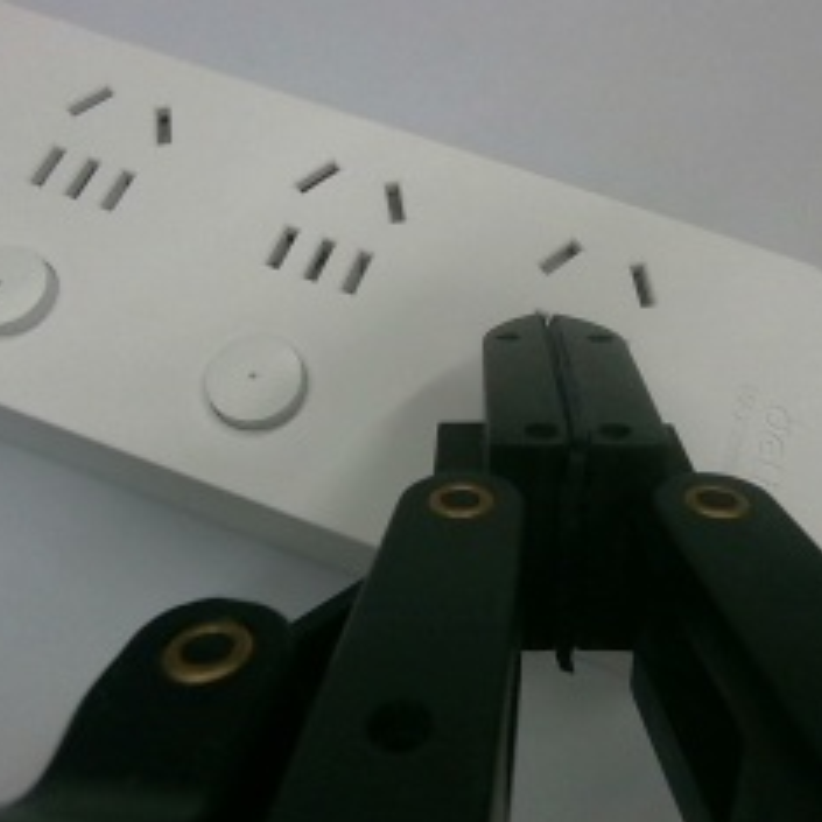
**Question:** Is the round button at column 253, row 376 narrow enough to fit between gripper fingers opened all the way to 3 cm? Yes or no?
**Answer:** Yes.

**Question:** Move the round button, not the camera: which way, horizontally, gets it centred in the image?
**Answer:** Right.

